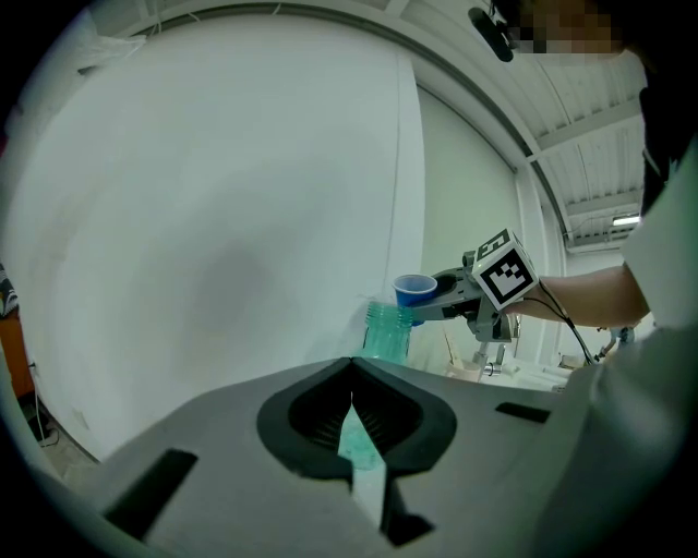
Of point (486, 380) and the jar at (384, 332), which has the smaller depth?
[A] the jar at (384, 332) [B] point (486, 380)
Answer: A
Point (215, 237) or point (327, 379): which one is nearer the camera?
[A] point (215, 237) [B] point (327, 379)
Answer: B
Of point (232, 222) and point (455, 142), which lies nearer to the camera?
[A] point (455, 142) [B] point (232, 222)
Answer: B
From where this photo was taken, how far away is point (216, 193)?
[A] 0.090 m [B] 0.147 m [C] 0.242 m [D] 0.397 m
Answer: C
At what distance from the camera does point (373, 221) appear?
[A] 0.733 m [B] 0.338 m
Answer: B
